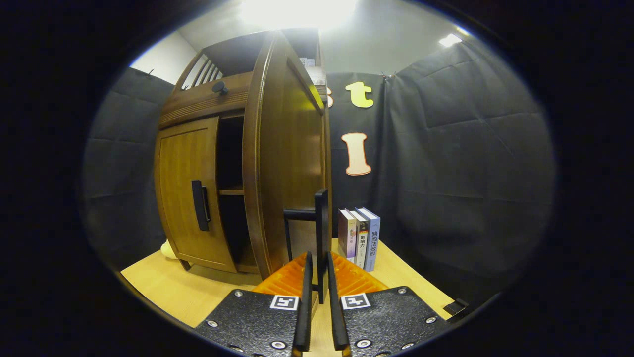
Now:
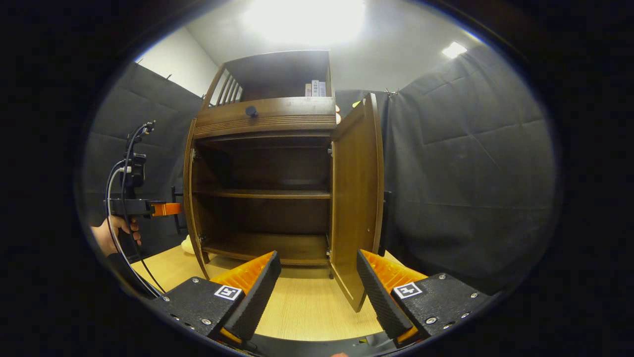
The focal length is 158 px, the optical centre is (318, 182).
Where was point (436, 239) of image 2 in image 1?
[443, 235]
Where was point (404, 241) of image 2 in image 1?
[409, 237]
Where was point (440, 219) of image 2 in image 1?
[448, 213]
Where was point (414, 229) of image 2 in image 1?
[418, 224]
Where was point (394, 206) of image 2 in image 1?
[395, 197]
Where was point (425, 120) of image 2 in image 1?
[428, 102]
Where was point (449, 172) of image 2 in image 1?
[457, 159]
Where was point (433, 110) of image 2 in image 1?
[436, 91]
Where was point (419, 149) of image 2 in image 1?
[422, 134]
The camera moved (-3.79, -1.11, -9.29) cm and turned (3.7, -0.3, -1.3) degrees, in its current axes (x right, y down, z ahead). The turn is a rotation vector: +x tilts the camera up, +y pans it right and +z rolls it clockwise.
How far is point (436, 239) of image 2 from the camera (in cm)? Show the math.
Same point in image 1: (443, 235)
Lens distortion: too large to triangulate
Estimated depth ~ 51.2 cm
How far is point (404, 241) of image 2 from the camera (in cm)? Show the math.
Same point in image 1: (409, 237)
Lens distortion: too large to triangulate
Estimated depth ~ 68.6 cm
